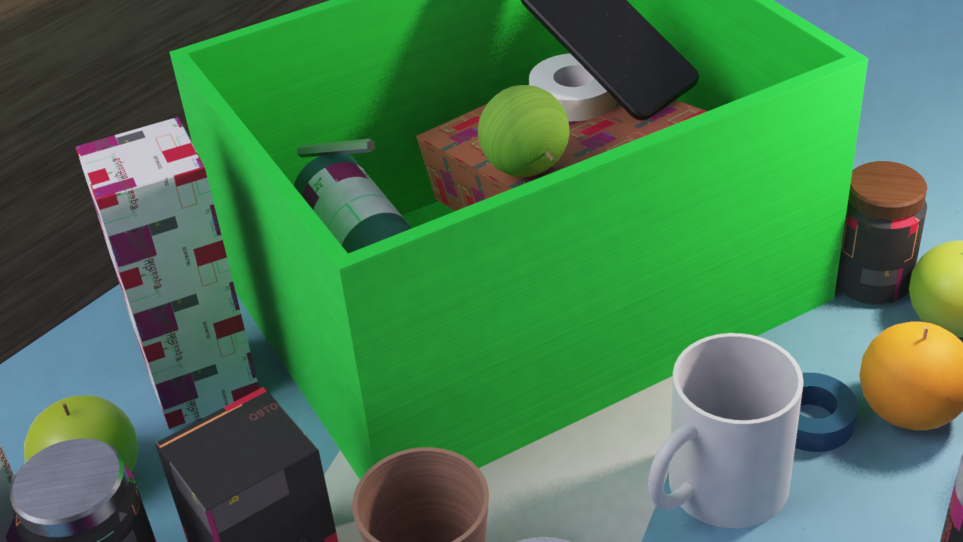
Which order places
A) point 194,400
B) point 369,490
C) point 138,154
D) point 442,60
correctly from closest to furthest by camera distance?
point 369,490
point 138,154
point 194,400
point 442,60

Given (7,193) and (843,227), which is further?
(7,193)

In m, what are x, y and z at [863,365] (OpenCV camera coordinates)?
(0.268, 0.066, 0.922)

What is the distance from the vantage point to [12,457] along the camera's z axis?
3.178 feet

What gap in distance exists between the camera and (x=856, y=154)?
1186 millimetres

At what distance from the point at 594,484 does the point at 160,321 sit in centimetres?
32.3

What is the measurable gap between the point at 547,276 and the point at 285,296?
0.193 meters

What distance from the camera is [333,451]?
952 mm

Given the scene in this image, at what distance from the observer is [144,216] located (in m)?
0.862

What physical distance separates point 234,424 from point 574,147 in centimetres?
33.4

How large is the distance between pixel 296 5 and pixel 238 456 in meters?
0.754

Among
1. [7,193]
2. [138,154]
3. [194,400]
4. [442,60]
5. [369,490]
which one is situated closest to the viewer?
[369,490]

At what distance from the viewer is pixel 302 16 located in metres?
0.997

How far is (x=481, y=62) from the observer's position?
1107mm

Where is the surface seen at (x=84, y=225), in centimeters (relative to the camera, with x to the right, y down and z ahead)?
(-39.4, -4.5, 130.5)

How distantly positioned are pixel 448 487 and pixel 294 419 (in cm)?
19.6

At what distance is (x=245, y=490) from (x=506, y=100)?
1.075 ft

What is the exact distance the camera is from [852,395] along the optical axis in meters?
0.935

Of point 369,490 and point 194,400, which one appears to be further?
point 194,400

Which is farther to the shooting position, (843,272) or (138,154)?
(843,272)

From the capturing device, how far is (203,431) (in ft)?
2.620

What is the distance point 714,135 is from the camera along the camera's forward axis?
33.99 inches

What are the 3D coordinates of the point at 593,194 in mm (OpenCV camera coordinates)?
(71, -49, 836)
